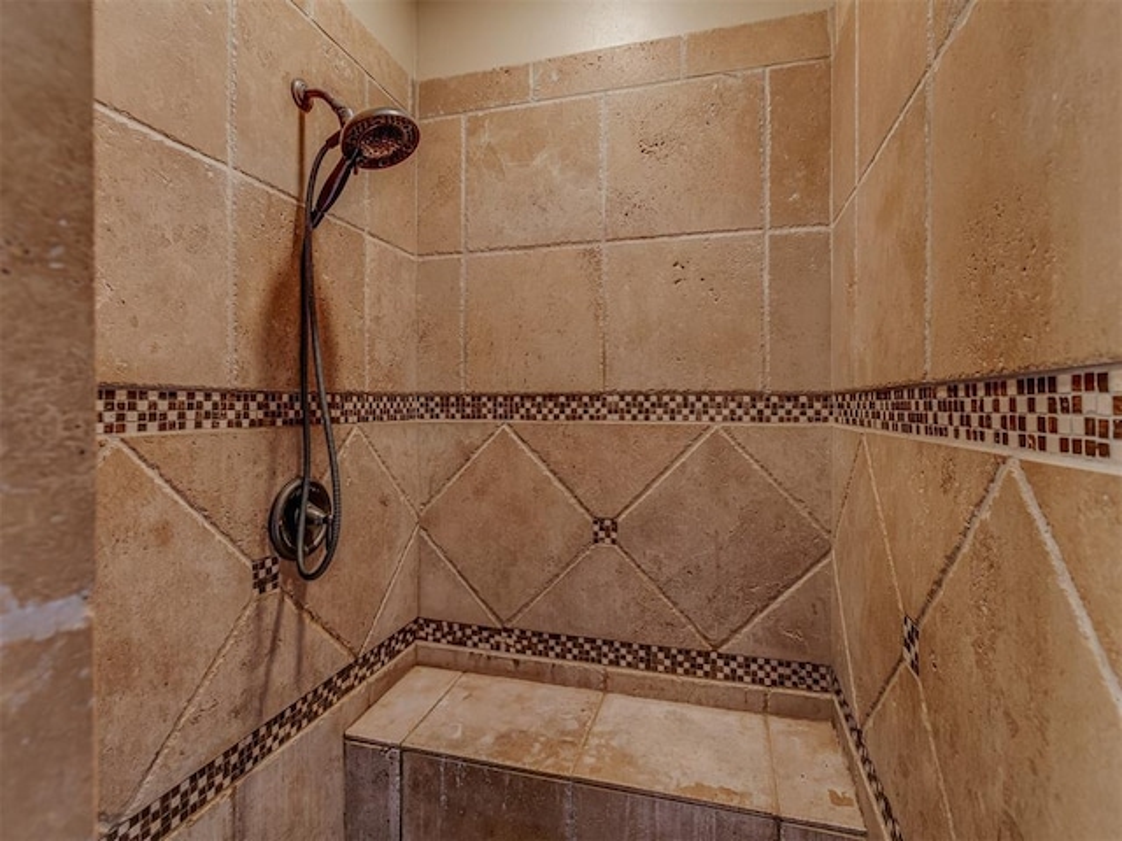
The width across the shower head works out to thirteen centimetres.
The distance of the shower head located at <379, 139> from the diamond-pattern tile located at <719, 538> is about ninety-seven centimetres.
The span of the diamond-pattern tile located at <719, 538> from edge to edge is thirty-one centimetres.
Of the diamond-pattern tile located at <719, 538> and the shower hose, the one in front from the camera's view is the shower hose.
